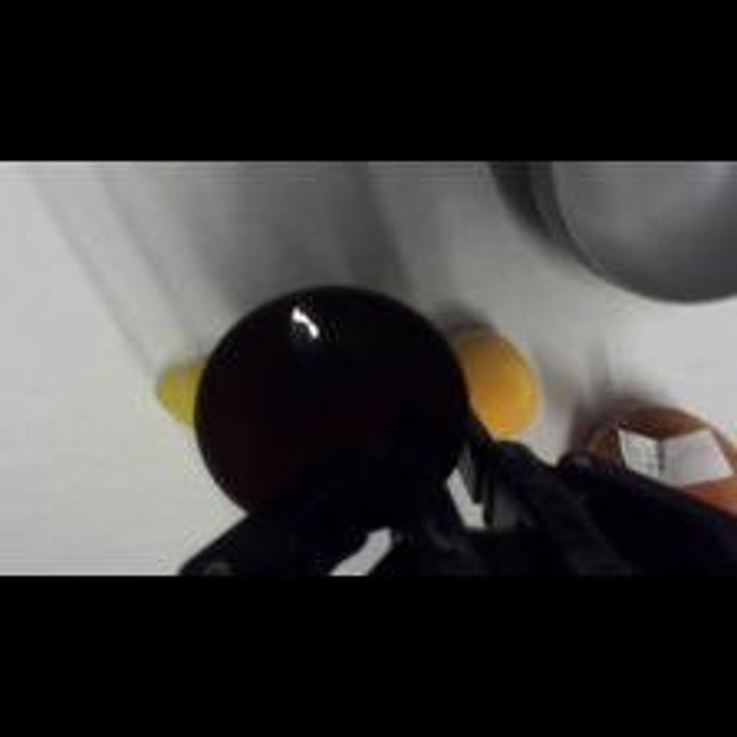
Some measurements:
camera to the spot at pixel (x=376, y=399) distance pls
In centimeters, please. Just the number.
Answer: 13.4
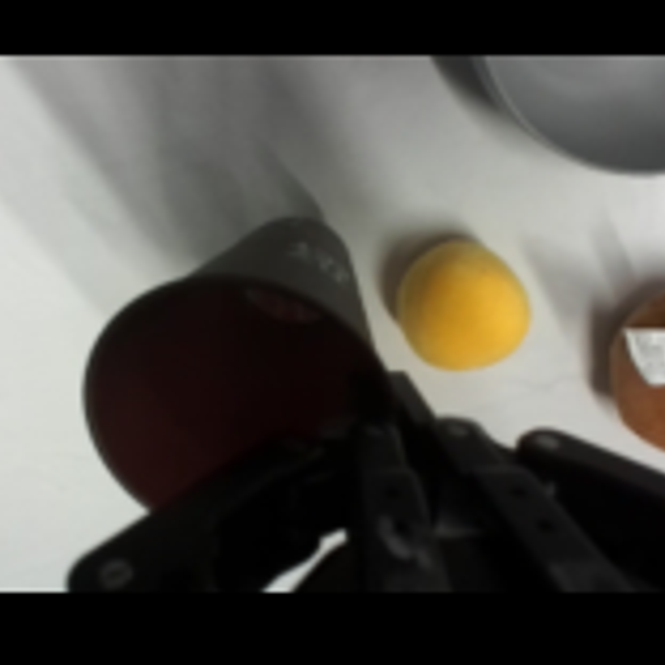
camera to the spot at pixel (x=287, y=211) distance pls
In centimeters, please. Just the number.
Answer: 27.9
